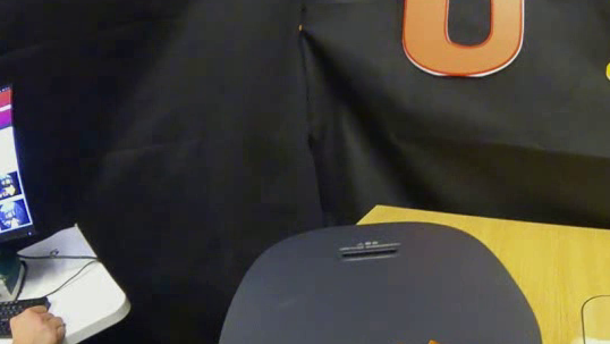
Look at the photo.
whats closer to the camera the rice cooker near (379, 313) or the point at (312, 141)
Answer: The rice cooker near (379, 313)
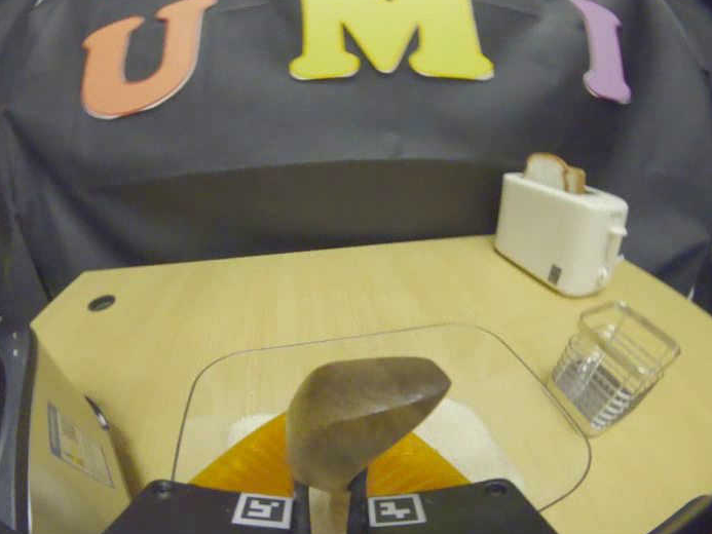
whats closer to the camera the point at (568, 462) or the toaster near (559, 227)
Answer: The point at (568, 462)
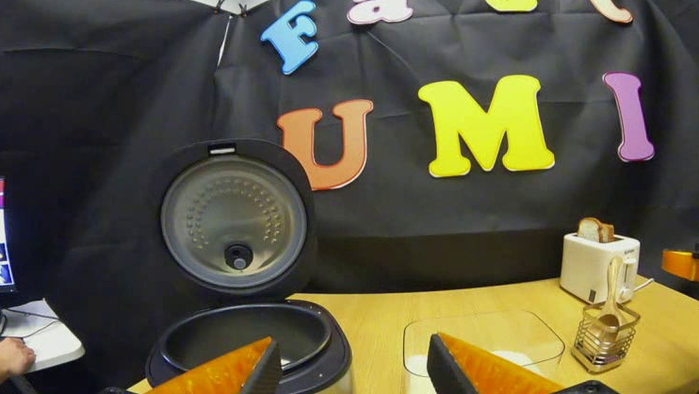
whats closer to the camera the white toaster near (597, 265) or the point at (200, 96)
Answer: The white toaster near (597, 265)
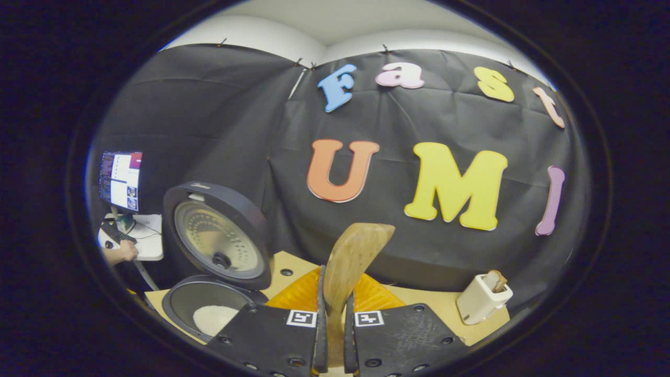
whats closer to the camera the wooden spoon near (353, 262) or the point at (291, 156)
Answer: The wooden spoon near (353, 262)
